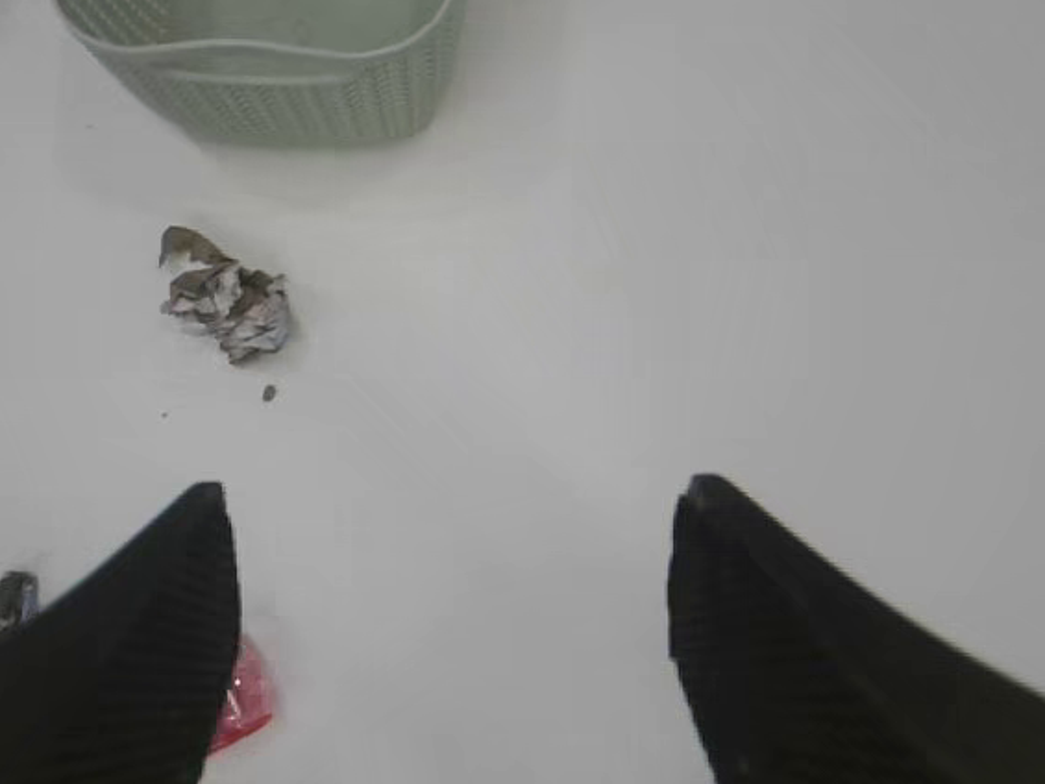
Query: Compute the depth of the pink sharpener in camera coordinates. Report lengths in centimetres.
Result: 32.1
Query: Determine the physical width of the paper scrap. Report lengths in centimetres.
Result: 3.2
Query: Estimate the distance from the camera to the paper scrap. Report lengths in centimetres.
Result: 36.8
Query: What is the Euclidean distance between the pink sharpener at x=241, y=716 and the paper scrap at x=226, y=302 (centimetres)?
Result: 15.5
